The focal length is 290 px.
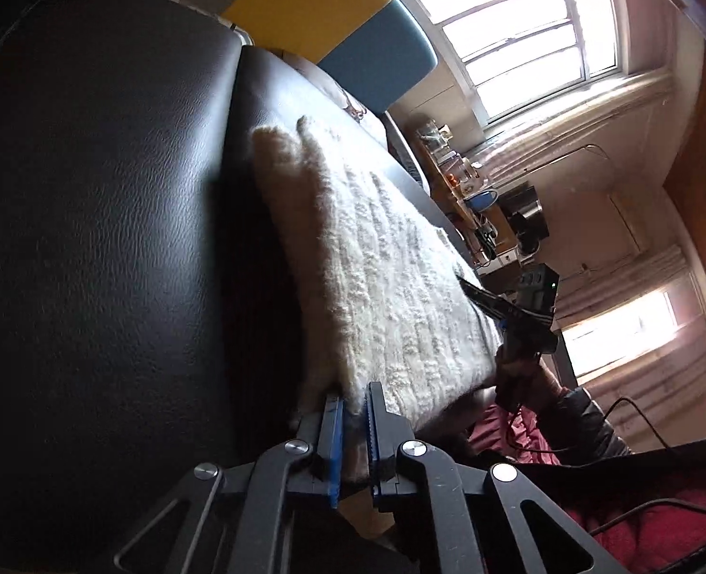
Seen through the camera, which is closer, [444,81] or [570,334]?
[444,81]

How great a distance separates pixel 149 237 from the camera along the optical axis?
0.384 feet

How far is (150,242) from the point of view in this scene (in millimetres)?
117

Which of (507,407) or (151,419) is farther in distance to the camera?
(507,407)

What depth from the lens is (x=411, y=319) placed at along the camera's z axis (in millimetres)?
201

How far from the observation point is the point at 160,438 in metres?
0.084

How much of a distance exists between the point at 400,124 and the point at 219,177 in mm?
1559

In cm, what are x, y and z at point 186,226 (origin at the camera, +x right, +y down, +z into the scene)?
(-8.9, -3.4, 13.8)

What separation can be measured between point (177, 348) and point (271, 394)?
0.173ft

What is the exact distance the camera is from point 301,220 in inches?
6.19

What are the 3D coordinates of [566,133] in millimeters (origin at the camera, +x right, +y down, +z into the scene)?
(1378, -1041, 1349)

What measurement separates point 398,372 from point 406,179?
564 millimetres

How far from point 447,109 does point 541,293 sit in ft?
4.995

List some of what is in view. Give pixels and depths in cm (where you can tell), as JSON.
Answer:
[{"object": "cream knitted sweater", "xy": [393, 273], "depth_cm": 20.6}, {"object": "black leather tabletop", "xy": [92, 216]}, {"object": "cluttered shelf", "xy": [479, 201]}]

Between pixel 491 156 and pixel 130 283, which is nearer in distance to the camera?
pixel 130 283

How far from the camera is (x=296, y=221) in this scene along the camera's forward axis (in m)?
0.158

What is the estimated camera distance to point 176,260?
0.411ft

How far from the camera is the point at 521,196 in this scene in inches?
90.42
